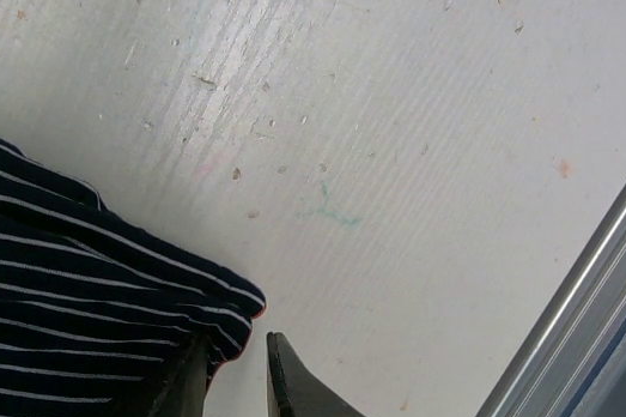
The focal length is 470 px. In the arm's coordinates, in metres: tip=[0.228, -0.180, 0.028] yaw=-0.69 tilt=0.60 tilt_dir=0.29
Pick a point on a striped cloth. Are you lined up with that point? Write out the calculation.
Striped cloth: pixel (23, 303)
Going straight down, the gripper lands at: (225, 321)
Error right in the image ≈ -0.060 m
Error up in the image ≈ 0.015 m
Image right, in the arm's axes = (cos(yaw), sin(yaw)) = (cos(-0.69), sin(-0.69)) = (0.771, -0.637)
Image up, in the arm's axes = (-sin(yaw), cos(yaw)) = (0.637, 0.771)
Move = error right × image right + error up × image up = -0.060 × (0.771, -0.637) + 0.015 × (0.637, 0.771) = (-0.037, 0.050) m
Target = tip + move = (0.228, -0.180) + (-0.037, 0.050) = (0.191, -0.130) m
Distance to move = √((-0.037)² + 0.050²) = 0.062 m
Lined up (within 0.02 m)? 0.062 ≥ 0.02, so no
